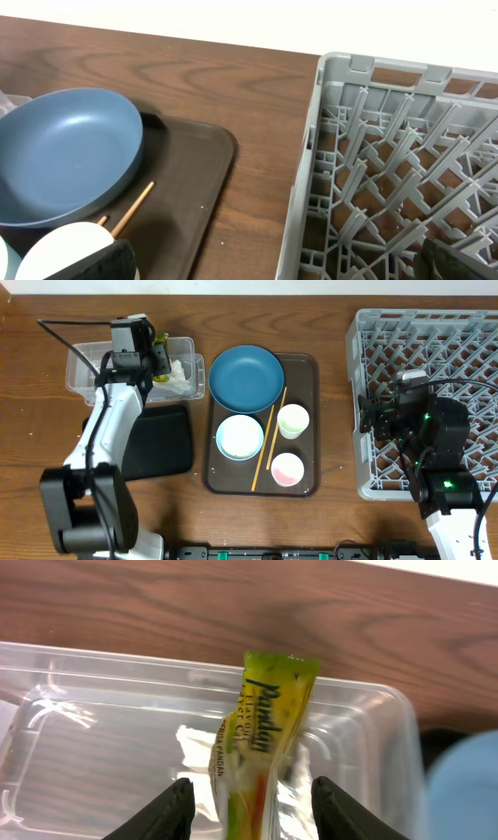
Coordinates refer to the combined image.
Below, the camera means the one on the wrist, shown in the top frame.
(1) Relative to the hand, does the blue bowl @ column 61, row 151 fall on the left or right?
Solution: Left
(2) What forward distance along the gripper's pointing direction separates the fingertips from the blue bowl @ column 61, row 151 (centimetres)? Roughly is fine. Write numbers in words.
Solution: Twenty-nine centimetres
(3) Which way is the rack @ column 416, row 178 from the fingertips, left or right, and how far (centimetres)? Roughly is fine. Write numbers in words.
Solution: Fourteen centimetres right
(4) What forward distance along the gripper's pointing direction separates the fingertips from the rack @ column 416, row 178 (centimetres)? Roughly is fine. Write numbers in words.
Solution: Eighteen centimetres
